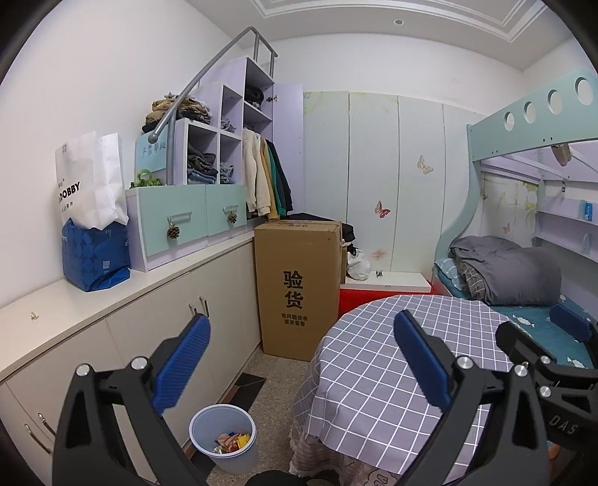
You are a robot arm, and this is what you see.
The distance between the lens and the tall cardboard box @ (299, 288) is 123 cm.
The extra depth of the spot at pixel (487, 180) over the pale bin @ (222, 437) is 70 cm.
Between the spot at pixel (303, 255) and the spot at pixel (186, 419), the nearer to the camera turns out to be the spot at pixel (186, 419).
Between the spot at pixel (423, 414) and the spot at pixel (391, 80), the more distant from the lens is the spot at pixel (391, 80).
Checking the spot at pixel (424, 413) against the spot at pixel (427, 291), the one with less depth is the spot at pixel (424, 413).
The distance separating the tall cardboard box @ (299, 288) and the pale bin @ (222, 437) is roughly 86 cm.
